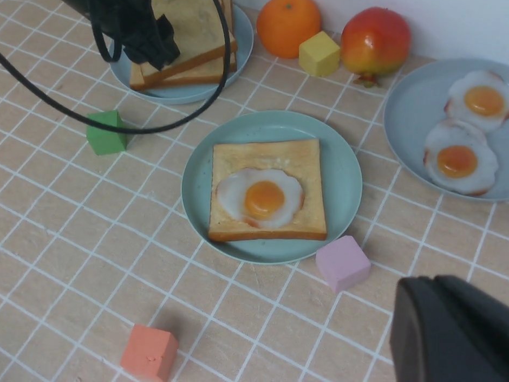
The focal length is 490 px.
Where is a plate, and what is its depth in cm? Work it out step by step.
Position in the image: (267, 126)
Endpoints: (181, 187), (361, 187)
Span in pixels = 361 − 181 = 180 px
True span ≈ 18.7 cm
Depth = focal length × true span ÷ span in pixels = 490 × 18.7 ÷ 180 = 50.9 cm
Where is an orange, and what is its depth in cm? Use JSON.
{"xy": [289, 19], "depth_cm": 58.2}
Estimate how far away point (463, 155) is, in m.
0.508
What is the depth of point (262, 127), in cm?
56.4
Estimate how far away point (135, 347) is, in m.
0.421
